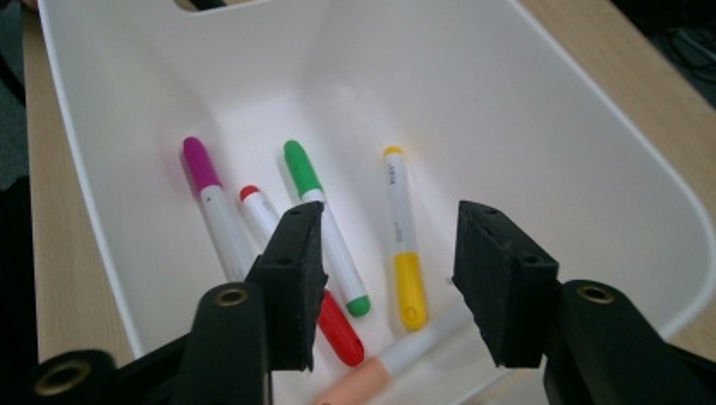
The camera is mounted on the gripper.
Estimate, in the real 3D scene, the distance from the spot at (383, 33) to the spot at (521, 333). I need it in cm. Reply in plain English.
In the real scene, the spot at (383, 33) and the spot at (521, 333) are separated by 23.8 centimetres, point to point.
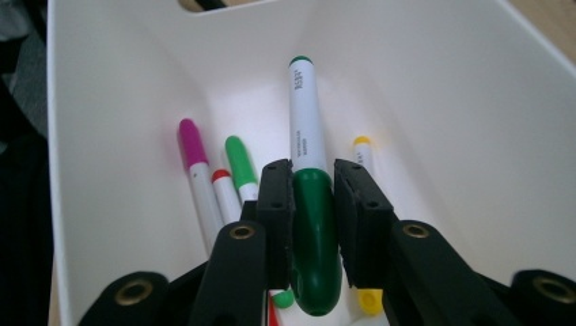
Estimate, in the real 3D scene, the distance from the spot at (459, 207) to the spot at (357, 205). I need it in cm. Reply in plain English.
In the real scene, the spot at (459, 207) and the spot at (357, 205) are separated by 15.1 centimetres, point to point.
